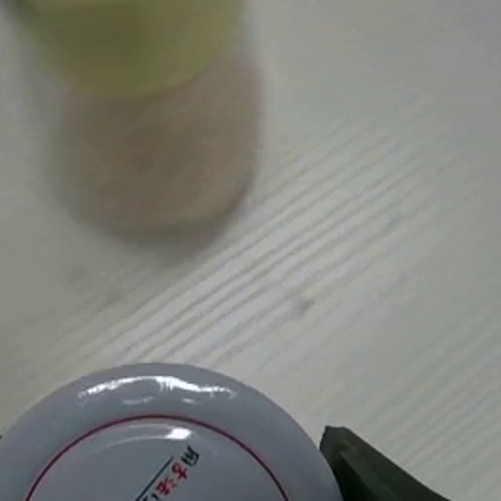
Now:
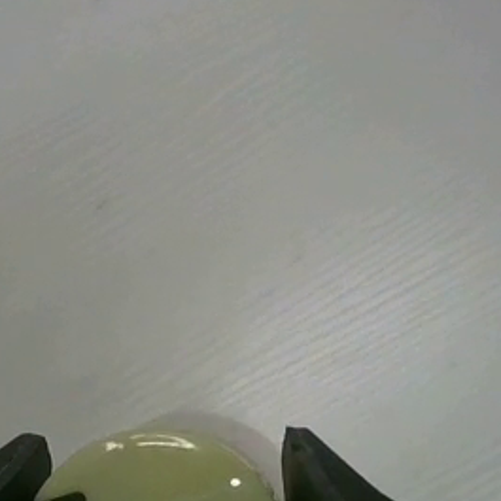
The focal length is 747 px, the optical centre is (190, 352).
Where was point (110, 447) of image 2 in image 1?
moved
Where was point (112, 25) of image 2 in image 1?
out of view
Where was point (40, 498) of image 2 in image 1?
on the gripper
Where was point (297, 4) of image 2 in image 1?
out of view
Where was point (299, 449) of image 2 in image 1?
on the gripper
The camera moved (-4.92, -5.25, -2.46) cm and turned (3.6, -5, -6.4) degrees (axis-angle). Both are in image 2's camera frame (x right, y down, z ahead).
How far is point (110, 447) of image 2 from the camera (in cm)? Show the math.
Match in image 1: it moved, so can't triangulate
Depth by eye ≈ 12.2 cm
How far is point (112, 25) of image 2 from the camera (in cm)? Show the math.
Match in image 1: out of view, so can't triangulate
Depth by eye ≈ 29.3 cm
